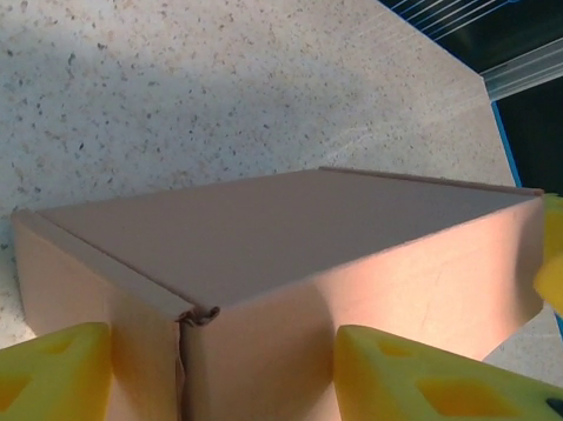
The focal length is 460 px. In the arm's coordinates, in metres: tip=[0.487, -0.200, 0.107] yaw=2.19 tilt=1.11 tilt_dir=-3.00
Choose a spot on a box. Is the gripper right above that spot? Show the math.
Box: at (225, 283)
Where the gripper would land: (222, 348)
Error right in the picture: about -0.009 m
Error up in the picture: about 0.009 m
Picture right, in the arm's axes = (cos(yaw), sin(yaw)) = (cos(2.19), sin(2.19)) = (-0.580, 0.814)
Picture up, in the arm's axes = (-sin(yaw), cos(yaw)) = (-0.814, -0.580)
Move = error right * picture right + error up * picture up = -0.009 * (-0.580, 0.814) + 0.009 * (-0.814, -0.580) = (-0.002, -0.013) m
Goal = tip + move = (0.487, -0.200) + (-0.002, -0.013) = (0.485, -0.213) m
Distance to move = sqrt((-0.002)^2 + (-0.013)^2) = 0.013 m
Lined up (within 0.02 m)? 0.013 < 0.02, so yes
